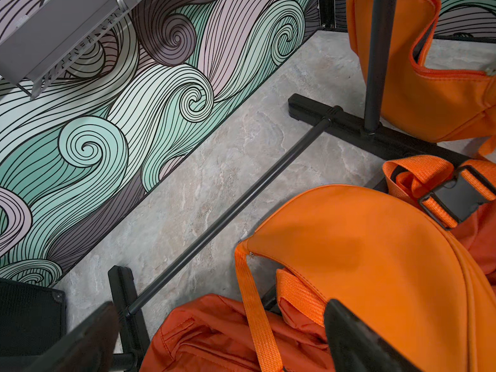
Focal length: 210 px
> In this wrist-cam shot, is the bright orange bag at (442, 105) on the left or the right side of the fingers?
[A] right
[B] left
A
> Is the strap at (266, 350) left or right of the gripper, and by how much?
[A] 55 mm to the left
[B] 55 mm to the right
B
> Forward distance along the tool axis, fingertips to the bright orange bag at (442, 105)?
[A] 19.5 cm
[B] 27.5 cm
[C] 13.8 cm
A
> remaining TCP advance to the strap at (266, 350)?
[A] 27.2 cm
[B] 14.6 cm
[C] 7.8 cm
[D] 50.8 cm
C
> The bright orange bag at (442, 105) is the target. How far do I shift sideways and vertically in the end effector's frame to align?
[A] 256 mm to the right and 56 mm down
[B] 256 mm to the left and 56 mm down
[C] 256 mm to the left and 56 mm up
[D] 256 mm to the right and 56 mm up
D
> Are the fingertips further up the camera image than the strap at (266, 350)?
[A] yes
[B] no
A
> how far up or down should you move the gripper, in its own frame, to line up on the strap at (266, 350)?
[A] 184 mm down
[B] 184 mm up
A
